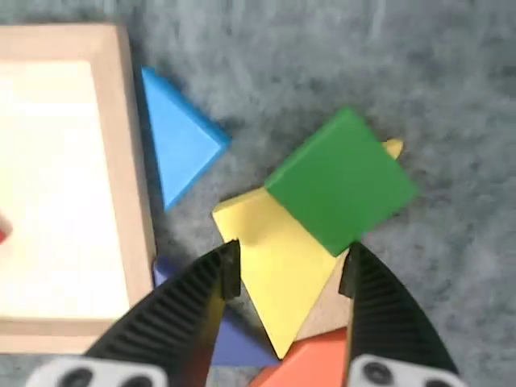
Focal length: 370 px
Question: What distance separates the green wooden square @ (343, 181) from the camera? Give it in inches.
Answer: 4.4 in.

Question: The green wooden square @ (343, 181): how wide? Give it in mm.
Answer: 34 mm.

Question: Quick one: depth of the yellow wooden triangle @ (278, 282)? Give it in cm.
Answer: 13.6 cm.

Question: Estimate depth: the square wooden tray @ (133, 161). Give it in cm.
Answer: 12.0 cm.

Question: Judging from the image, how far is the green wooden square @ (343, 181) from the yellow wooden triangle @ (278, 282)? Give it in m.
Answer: 0.047 m.

